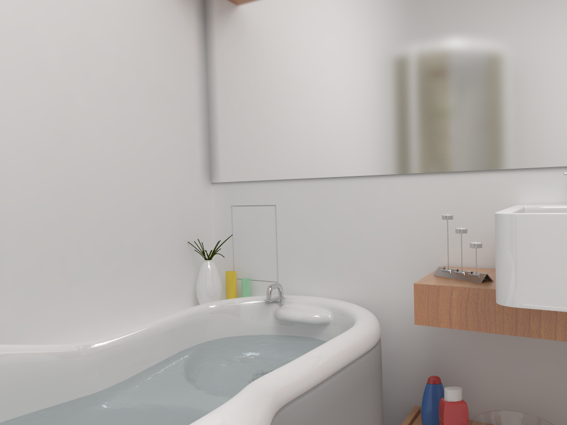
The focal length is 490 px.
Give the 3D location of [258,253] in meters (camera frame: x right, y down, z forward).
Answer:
(-0.11, 0.18, 2.16)

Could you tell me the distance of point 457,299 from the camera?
4.54ft

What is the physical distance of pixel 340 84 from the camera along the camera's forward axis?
6.26 ft

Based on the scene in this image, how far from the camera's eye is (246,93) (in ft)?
7.01

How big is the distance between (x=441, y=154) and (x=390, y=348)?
754 millimetres

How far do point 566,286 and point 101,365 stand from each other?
123 cm

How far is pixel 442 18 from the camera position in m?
1.70

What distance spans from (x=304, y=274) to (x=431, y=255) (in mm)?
532

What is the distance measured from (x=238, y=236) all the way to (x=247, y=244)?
60 mm

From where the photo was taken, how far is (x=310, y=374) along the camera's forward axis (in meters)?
1.20

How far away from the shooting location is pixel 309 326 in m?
1.89

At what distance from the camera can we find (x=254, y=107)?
2.12 meters

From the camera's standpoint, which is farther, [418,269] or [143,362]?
[418,269]

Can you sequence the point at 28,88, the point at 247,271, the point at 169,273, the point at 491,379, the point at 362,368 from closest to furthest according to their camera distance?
the point at 362,368
the point at 28,88
the point at 491,379
the point at 169,273
the point at 247,271

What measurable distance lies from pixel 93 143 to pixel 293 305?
3.13 ft

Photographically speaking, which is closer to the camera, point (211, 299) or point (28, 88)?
point (28, 88)

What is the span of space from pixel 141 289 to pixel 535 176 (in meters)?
1.46

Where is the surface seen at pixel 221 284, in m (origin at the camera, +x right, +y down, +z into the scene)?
(-0.27, 0.31, 2.12)

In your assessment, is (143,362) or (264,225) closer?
(143,362)

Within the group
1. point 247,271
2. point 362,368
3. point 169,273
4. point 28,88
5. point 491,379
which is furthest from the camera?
point 247,271

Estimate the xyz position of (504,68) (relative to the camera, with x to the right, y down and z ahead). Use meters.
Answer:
(0.72, -0.47, 1.61)

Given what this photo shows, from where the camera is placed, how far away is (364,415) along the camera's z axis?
1.43 metres

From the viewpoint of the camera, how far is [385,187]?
1845 millimetres
